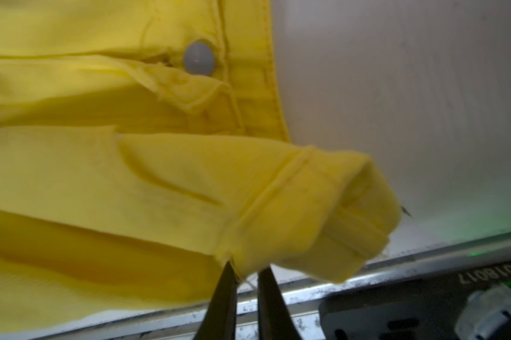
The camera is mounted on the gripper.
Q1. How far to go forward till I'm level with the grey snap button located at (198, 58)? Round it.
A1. About 5 centimetres.

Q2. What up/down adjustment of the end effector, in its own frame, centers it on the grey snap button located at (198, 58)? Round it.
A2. 8 centimetres up.

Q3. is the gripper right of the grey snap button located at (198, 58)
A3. Yes.

